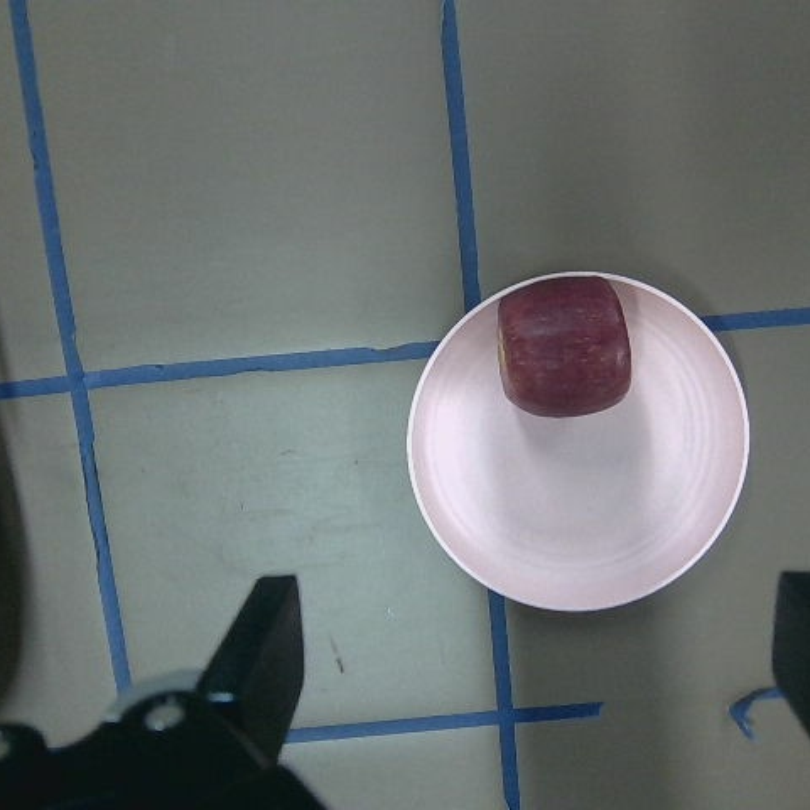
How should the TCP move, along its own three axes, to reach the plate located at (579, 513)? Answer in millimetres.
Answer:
Shift 43 millimetres to the right, 96 millimetres down and 315 millimetres forward.
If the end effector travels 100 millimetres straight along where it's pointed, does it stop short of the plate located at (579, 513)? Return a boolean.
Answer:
True
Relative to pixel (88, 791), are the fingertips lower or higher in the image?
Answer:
In the image, the fingertips appear higher than pixel (88, 791).
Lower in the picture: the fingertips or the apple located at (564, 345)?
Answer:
The fingertips are lower in the picture.
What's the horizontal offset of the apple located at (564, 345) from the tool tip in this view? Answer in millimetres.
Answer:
About 25 millimetres to the right, I think.
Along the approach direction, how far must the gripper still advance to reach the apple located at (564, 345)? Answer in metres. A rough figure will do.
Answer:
0.24 metres more.
